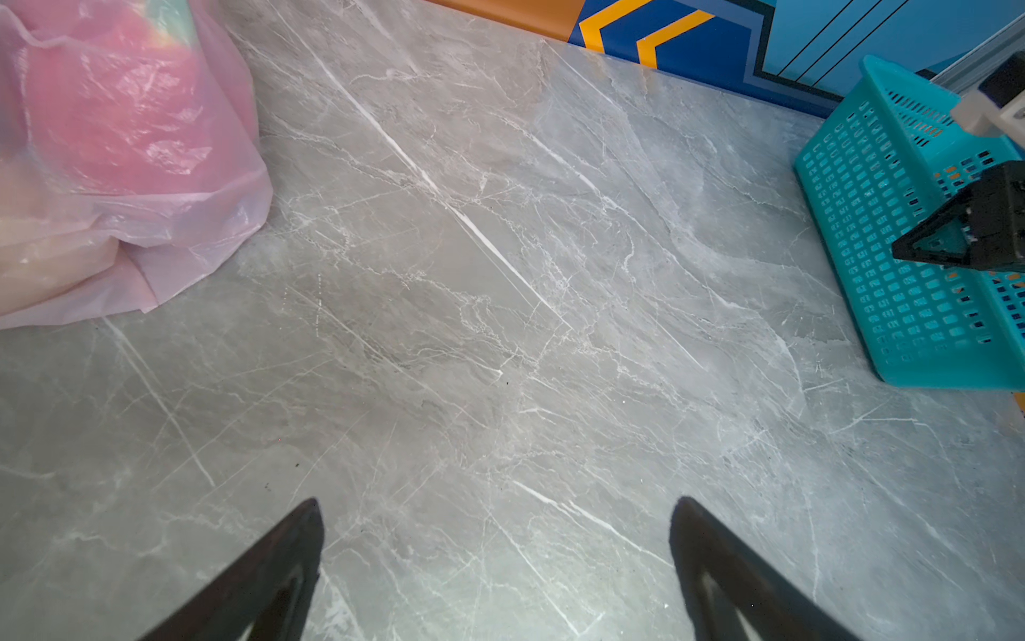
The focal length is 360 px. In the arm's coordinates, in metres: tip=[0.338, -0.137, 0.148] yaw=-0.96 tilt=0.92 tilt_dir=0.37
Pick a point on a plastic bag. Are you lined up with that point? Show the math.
Plastic bag: pixel (136, 183)
Spot straight below the gripper: (425, 499)
Error right in the picture ≈ -0.152 m
Error up in the picture ≈ 0.130 m
Picture right, in the arm's axes = (cos(yaw), sin(yaw)) = (cos(-0.96), sin(-0.96)) = (0.574, -0.819)
Picture up, in the arm's axes = (-sin(yaw), cos(yaw)) = (0.819, 0.574)
Move = error right · picture right + error up · picture up = -0.152 · (0.574, -0.819) + 0.130 · (0.819, 0.574) = (0.019, 0.199) m
New position = tip + move = (0.338, -0.137) + (0.019, 0.199) = (0.357, 0.062) m
Distance to move = √(0.019² + 0.199²) = 0.200 m
Lined up (within 0.02 m)? 0.200 ≥ 0.02, so no
